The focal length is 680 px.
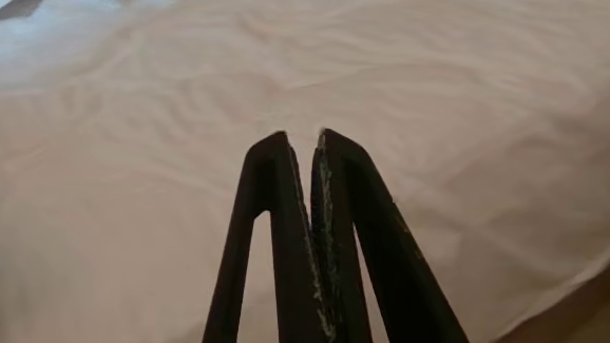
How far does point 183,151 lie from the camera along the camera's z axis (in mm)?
617

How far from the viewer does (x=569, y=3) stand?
2.568 ft

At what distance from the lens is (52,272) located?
19.49 inches

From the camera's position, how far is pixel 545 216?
681 millimetres

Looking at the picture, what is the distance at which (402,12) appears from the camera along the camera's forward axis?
2.664ft

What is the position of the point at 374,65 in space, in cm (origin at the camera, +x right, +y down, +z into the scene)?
(7.0, -11.0, 71.3)

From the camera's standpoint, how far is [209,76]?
2.429 ft

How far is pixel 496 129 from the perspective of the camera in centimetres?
63.7

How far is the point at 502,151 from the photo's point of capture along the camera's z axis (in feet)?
2.080

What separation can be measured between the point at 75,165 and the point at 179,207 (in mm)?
134

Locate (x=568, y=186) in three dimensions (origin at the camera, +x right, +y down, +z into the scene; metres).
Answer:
(0.259, 0.014, 0.687)

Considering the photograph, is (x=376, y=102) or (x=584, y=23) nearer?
(x=376, y=102)

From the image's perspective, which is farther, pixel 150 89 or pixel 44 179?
pixel 150 89

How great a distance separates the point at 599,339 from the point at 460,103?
0.639 metres

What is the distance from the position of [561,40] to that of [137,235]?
1.600 feet

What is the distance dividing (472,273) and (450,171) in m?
0.104

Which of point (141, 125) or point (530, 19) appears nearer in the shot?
point (141, 125)

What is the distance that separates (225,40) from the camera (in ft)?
2.621

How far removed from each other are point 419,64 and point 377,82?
0.058m

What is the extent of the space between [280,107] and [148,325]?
0.271 m

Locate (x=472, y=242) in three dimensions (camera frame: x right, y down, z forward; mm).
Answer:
(150, 64, 623)
